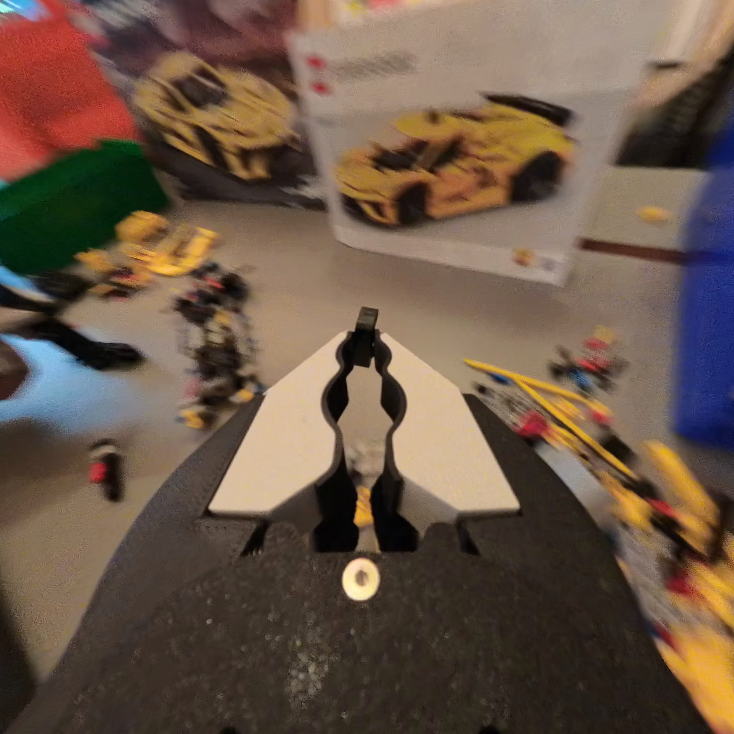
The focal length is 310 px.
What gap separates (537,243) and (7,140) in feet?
3.082

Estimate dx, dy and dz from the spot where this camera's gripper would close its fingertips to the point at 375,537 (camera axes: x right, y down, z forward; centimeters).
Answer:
(0.7, 12.4, 4.4)

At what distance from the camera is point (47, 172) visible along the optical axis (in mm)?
587

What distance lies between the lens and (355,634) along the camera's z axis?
44mm

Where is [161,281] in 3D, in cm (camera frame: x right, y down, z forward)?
(-29.3, -12.2, 43.8)

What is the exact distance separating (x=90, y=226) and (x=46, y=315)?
44.1 centimetres

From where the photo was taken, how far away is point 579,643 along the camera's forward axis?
0.043 m

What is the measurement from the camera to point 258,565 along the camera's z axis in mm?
51

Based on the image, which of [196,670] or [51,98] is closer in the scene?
[196,670]

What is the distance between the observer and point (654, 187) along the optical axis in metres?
0.347

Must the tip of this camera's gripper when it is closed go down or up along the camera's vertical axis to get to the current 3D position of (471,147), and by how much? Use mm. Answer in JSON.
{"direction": "up", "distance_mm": 166}

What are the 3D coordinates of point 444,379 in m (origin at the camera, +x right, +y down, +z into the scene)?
(0.026, 0.004, 0.102)

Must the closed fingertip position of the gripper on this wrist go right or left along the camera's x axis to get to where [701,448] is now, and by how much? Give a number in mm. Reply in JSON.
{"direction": "right", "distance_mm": 207}

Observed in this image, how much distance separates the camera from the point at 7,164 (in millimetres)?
667

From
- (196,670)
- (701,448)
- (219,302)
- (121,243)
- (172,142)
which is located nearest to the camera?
(196,670)

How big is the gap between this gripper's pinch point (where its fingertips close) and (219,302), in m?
0.278

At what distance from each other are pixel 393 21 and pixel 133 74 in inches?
18.00

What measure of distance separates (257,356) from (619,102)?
336 mm

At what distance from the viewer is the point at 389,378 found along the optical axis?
10.2 centimetres

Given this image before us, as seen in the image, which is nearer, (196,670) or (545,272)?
(196,670)

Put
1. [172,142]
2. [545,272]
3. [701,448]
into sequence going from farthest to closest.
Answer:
[172,142], [545,272], [701,448]

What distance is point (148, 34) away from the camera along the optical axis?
1.297ft

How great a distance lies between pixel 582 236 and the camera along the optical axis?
0.322 m

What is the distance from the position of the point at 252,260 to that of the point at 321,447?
16.21 inches

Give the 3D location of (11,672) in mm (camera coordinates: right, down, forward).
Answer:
(-210, 180, 182)

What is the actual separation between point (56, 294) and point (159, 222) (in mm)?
184

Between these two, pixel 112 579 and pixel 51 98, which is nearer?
pixel 112 579
